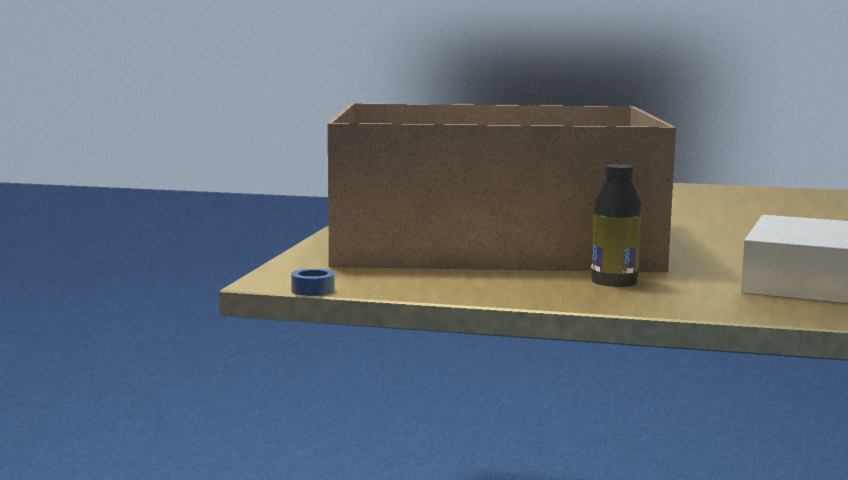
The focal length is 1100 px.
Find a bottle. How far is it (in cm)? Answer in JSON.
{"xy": [616, 229], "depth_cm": 120.6}
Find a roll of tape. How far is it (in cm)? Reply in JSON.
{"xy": [313, 282], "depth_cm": 116.5}
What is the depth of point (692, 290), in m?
1.206
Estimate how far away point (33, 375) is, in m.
3.073
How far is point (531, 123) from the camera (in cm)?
155.6
